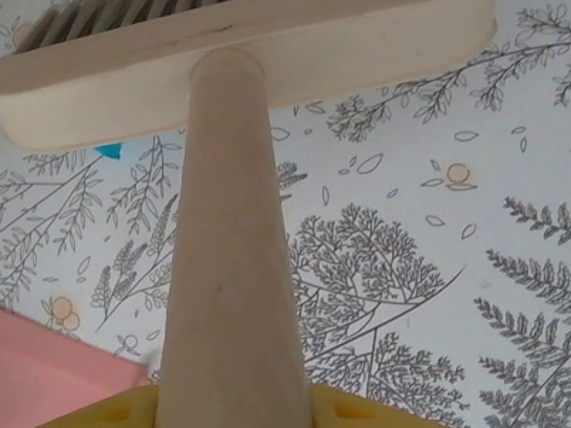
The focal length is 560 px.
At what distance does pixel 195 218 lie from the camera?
100 mm

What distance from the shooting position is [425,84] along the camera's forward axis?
218 millimetres

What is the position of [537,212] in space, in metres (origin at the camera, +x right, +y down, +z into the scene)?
(0.089, -0.001, 0.208)

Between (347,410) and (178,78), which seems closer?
(347,410)

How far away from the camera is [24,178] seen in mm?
248

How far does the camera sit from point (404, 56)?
0.497 ft

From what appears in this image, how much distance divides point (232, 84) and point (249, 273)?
0.193 feet

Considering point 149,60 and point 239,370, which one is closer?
point 239,370

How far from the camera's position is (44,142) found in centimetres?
15.8

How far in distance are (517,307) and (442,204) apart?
45mm

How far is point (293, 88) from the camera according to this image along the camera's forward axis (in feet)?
0.505

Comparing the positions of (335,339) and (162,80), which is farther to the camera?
(335,339)

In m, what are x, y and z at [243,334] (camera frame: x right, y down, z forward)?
(-0.006, 0.018, 0.081)

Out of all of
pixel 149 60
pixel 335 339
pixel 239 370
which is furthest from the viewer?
pixel 335 339

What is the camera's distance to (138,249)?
0.235m

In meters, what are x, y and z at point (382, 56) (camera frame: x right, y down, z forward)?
(0.026, -0.042, 0.151)

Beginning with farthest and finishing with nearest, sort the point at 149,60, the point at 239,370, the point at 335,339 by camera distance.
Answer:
the point at 335,339, the point at 149,60, the point at 239,370

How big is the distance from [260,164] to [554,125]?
142 millimetres

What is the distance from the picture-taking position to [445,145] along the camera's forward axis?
8.47 inches

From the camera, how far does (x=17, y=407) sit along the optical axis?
24.1 cm

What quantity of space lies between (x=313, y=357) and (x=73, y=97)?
0.132m

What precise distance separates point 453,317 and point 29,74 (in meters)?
0.166

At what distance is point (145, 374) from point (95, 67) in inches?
5.40
